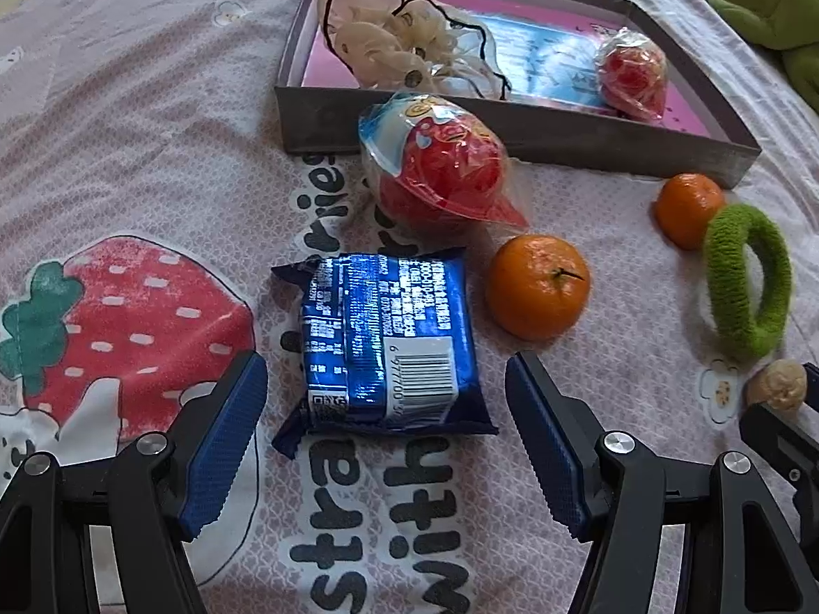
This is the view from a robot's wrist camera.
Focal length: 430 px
Q: narrower than 3 centimeters, the red wrapped ball? Answer yes or no.
A: no
Q: Any idea how far the red wrapped ball seen at (441, 170) is from the blue snack packet seen at (386, 342)? Measure in centimeters.
A: 5.7 centimeters
